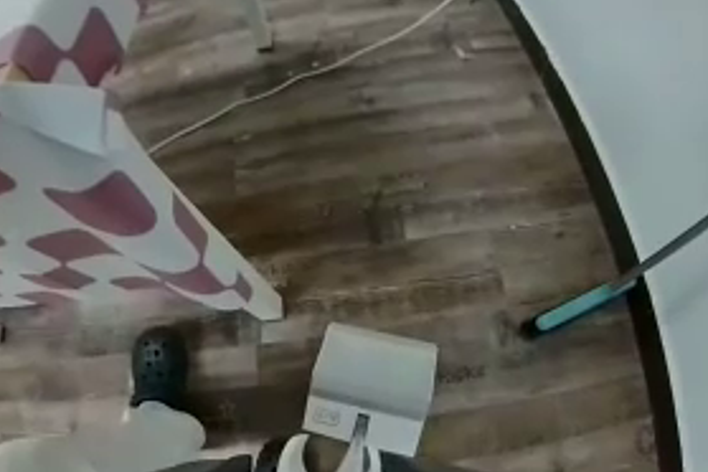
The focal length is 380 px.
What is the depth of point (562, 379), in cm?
72.2
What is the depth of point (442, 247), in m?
0.857
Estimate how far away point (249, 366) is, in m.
0.849
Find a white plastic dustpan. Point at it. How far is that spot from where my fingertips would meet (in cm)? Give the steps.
Where the fingertips would meet: pixel (292, 454), depth ≈ 10.7 cm
White plastic dustpan: pixel (369, 374), depth ≈ 73.0 cm
Ahead = object depth - fingertip depth = 73.0 - 10.7 = 62.3 cm
Right of the fingertips ≈ 11.1 cm
Down from the fingertips ≈ 14.2 cm
Straight-line distance = √(ahead² + right² + down²) = √(62.3² + 11.1² + 14.2²) = 64.9 cm
